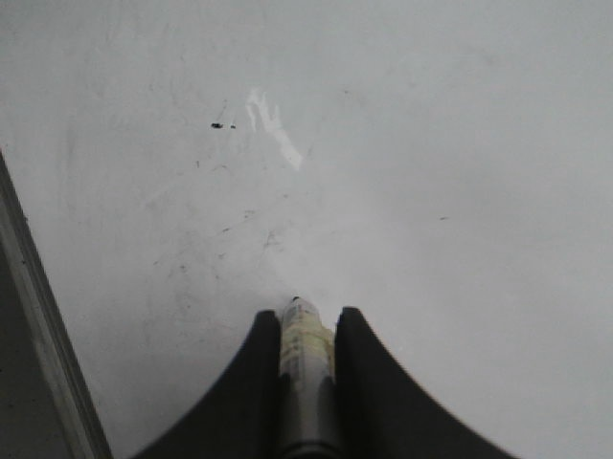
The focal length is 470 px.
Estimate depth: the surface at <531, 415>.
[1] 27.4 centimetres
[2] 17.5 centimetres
[2] 17.5 centimetres
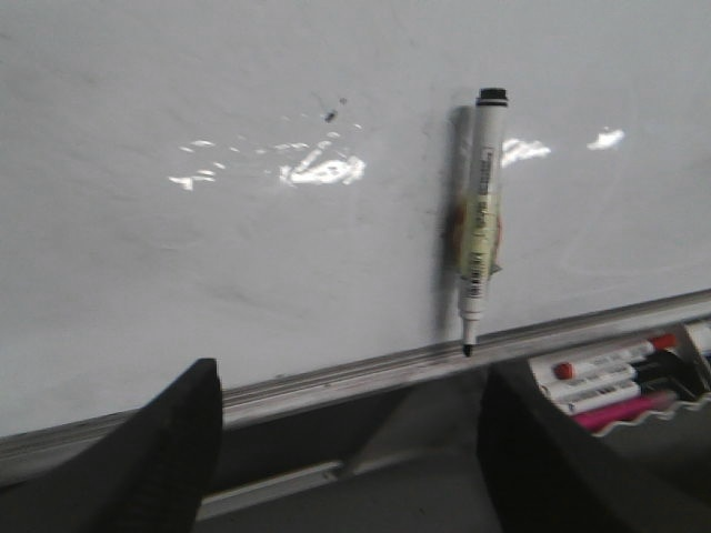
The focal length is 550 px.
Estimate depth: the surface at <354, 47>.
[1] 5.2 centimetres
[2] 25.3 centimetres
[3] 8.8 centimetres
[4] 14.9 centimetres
[2] 25.3 centimetres
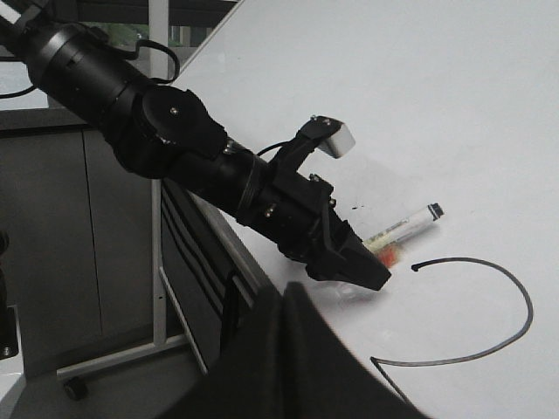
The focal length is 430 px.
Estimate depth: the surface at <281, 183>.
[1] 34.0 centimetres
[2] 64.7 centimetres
[1] 34.0 centimetres
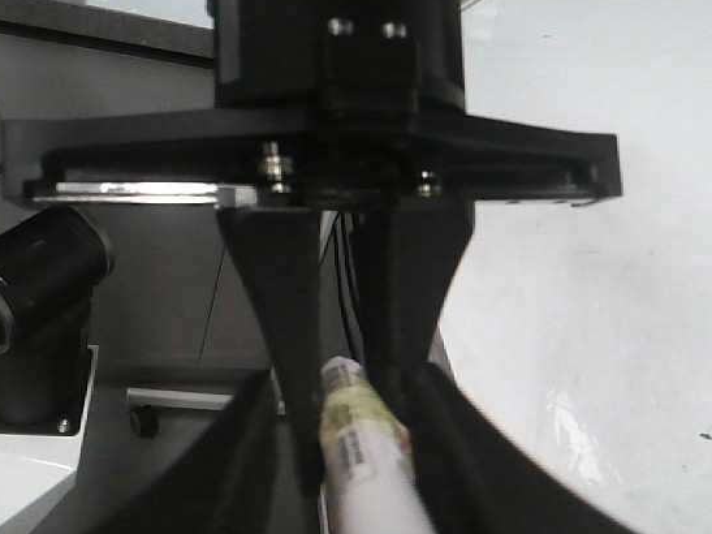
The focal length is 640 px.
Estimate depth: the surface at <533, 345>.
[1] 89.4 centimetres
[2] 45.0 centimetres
[2] 45.0 centimetres
